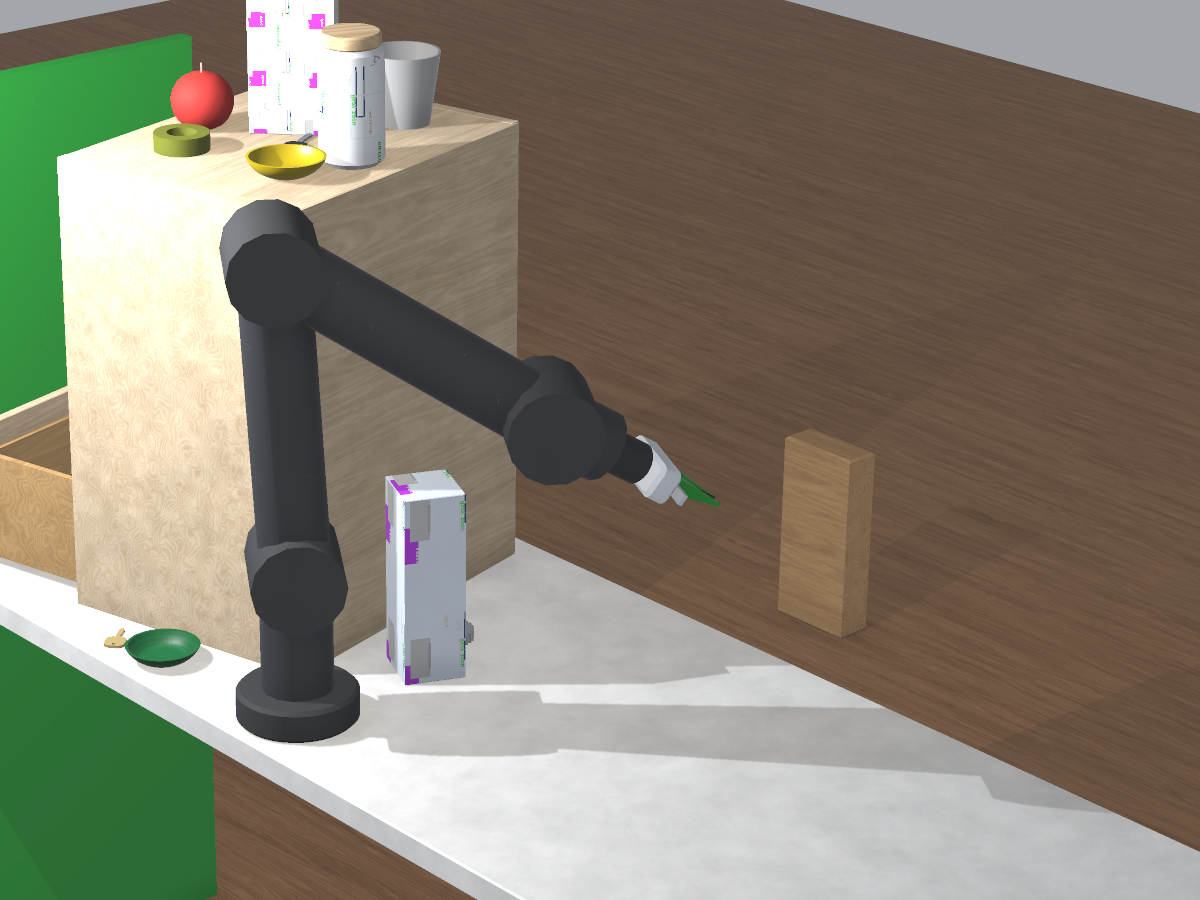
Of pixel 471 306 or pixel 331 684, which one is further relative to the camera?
pixel 471 306

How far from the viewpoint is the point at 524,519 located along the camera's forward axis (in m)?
5.718

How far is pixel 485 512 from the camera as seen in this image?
369.2 centimetres

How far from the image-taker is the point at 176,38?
404.1 cm

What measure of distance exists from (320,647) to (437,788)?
198 millimetres

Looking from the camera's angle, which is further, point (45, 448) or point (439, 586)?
point (45, 448)

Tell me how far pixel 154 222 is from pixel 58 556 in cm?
46.5

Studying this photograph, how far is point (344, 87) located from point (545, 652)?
643 millimetres

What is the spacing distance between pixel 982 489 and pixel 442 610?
259.5 centimetres

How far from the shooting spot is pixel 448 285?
3.527 meters

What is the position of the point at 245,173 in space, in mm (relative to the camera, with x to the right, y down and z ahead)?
(-365, -285, 3386)

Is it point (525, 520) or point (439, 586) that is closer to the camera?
point (439, 586)

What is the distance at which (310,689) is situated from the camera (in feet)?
10.920

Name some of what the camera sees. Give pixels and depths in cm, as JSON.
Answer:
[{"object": "cup", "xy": [409, 83], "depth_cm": 351.1}, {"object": "box", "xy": [426, 576], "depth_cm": 340.7}]

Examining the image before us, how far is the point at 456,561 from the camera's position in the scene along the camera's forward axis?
3412 millimetres

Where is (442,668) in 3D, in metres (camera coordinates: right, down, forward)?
(-0.165, 0.229, 3.454)

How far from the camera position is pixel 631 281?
687.9 cm

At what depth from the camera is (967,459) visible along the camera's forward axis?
19.712ft
